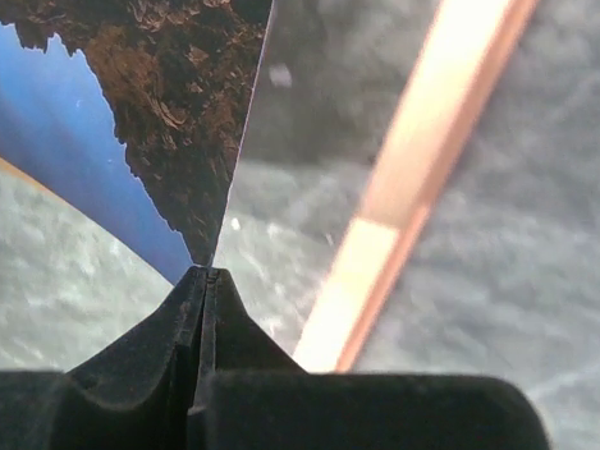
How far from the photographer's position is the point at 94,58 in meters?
0.171

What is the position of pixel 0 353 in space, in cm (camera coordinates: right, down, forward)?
(-17.7, 7.6, 30.9)

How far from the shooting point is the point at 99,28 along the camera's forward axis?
166 mm

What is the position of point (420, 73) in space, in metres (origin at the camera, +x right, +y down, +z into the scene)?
(0.034, -0.044, 0.165)

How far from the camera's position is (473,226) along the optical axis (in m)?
0.184

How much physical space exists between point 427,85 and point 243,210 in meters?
0.079

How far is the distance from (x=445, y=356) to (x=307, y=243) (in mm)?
65

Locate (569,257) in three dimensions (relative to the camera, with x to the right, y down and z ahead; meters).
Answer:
(0.081, 0.010, 0.180)

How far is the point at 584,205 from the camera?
0.563ft

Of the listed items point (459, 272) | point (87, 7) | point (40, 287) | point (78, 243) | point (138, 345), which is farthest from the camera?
point (40, 287)

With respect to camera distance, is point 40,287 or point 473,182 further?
point 40,287

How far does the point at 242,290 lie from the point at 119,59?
0.104m

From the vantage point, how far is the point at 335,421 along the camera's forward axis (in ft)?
0.106

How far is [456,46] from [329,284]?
95mm

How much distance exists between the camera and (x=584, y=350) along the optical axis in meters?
0.194

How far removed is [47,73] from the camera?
184mm

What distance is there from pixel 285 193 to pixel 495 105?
0.073 meters

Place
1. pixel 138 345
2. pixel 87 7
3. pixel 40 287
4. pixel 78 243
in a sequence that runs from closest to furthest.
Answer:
pixel 138 345, pixel 87 7, pixel 78 243, pixel 40 287

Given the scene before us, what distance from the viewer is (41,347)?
29.1 centimetres

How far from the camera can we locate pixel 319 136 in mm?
184

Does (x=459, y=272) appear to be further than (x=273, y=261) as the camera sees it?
No

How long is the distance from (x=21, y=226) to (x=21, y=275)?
3.1 centimetres

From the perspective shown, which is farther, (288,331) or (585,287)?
(288,331)
